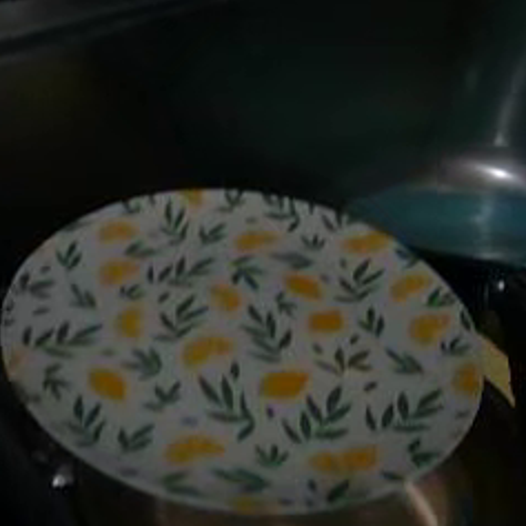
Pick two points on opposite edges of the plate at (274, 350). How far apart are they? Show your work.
Physical size: about 18.7 cm
Opposite edges: (3, 350), (478, 350)
Size in pixels = 478 - 3 = 475 px
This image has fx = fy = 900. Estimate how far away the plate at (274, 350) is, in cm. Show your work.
Distance from the camera = focal length * physical size / size in pixels = 900 * 18.7 / 475 = 35.4 cm
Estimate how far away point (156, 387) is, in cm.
33.3
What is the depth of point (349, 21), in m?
0.550
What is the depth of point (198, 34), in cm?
49.5
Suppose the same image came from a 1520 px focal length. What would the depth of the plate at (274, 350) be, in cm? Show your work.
Distance from the camera = focal length * physical size / size in pixels = 1520 * 18.7 / 475 = 59.8 cm
